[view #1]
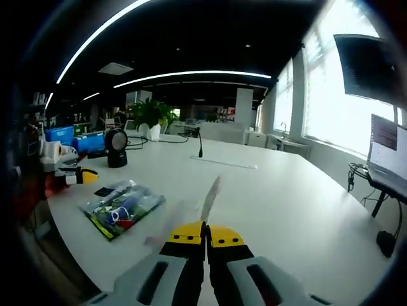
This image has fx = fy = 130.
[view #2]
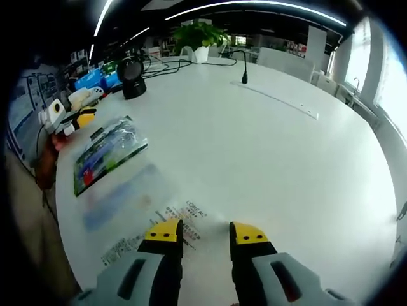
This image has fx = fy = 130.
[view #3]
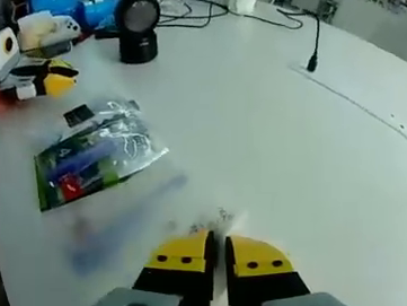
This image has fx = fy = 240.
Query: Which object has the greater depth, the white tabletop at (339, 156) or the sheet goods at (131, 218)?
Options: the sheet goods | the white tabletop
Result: the white tabletop
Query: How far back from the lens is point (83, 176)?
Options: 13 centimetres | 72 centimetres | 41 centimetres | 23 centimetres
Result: 23 centimetres
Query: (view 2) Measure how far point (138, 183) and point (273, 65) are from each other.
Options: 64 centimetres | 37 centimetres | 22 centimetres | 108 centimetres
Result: 108 centimetres
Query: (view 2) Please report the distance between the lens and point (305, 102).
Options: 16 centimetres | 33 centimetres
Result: 33 centimetres
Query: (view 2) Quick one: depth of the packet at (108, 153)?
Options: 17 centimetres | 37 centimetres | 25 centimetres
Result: 17 centimetres
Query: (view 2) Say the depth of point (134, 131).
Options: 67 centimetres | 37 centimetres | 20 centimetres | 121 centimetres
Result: 20 centimetres
